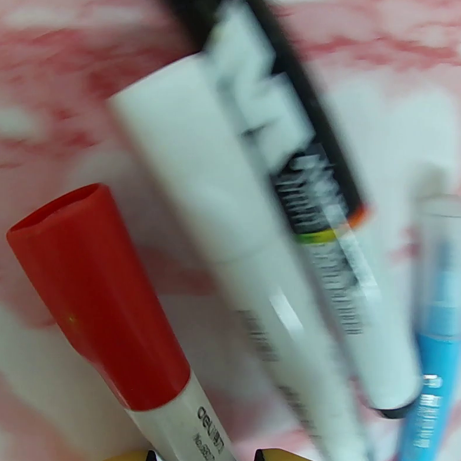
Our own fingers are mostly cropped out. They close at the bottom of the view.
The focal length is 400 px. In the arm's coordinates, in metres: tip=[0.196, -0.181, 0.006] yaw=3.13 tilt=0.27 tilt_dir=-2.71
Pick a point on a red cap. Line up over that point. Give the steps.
Red cap: pixel (75, 251)
Spot straight below the gripper: (183, 452)
Gap right in the image ≈ -0.019 m
Gap up in the image ≈ 0.058 m
Image right, in the arm's axes = (cos(yaw), sin(yaw)) = (cos(3.13), sin(3.13)) = (-1.000, 0.012)
Image up, in the arm's axes = (-sin(yaw), cos(yaw)) = (-0.012, -1.000)
Move = gap right × image right + gap up × image up = -0.019 × (-1.000, 0.012) + 0.058 × (-0.012, -1.000) = (0.018, -0.058) m
Goal = tip + move = (0.196, -0.181) + (0.018, -0.058) = (0.214, -0.239) m
Length of the move = √(0.018² + (-0.058)²) = 0.061 m
Lined up before the move (within 0.02 m)? 0.061 ≥ 0.02, so no
